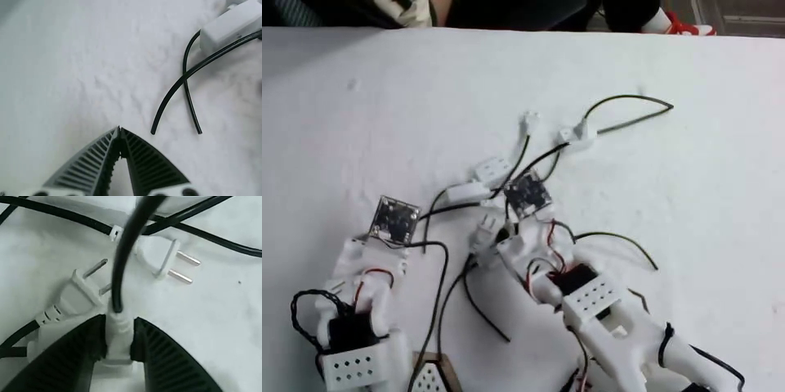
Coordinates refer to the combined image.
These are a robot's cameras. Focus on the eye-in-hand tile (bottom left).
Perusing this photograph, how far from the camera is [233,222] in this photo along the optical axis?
0.172 meters

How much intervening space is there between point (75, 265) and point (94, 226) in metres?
0.026

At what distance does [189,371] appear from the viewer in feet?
0.322

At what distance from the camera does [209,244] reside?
0.557ft

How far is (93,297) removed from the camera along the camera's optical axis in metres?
0.164

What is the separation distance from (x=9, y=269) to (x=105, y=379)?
86 millimetres

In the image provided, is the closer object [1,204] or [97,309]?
[97,309]

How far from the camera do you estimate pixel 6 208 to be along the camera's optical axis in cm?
18.0

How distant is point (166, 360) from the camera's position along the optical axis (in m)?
0.105

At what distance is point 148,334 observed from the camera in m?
0.123

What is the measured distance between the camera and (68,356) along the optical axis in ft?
0.344

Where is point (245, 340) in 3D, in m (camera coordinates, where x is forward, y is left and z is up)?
(0.157, -0.061, -0.025)

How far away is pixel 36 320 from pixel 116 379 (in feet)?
0.182

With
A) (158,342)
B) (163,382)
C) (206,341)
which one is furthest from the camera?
(206,341)

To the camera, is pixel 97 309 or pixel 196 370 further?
pixel 97 309

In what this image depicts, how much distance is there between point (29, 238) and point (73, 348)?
0.309 ft

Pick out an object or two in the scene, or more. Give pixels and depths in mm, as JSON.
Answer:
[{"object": "table", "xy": [253, 327], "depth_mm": 158}, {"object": "white plug", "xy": [118, 348], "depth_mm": 126}]

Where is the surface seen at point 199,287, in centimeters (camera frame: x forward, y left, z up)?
(16.4, -3.9, 0.4)
